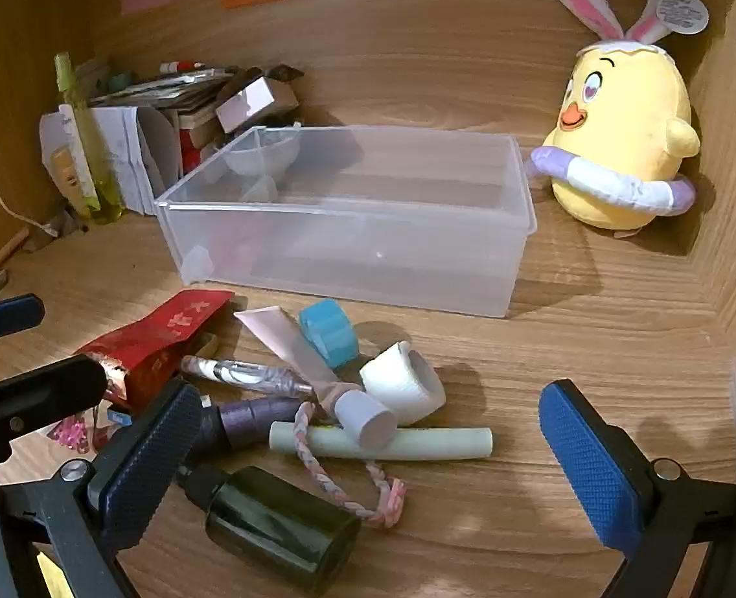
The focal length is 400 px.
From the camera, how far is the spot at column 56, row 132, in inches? 14.1 in
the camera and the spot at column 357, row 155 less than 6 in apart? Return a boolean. false
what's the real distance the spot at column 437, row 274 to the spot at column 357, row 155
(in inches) 7.0 in
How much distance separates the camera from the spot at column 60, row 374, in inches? 3.9 in
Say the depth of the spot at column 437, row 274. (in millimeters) 247 mm
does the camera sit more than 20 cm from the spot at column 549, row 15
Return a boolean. true
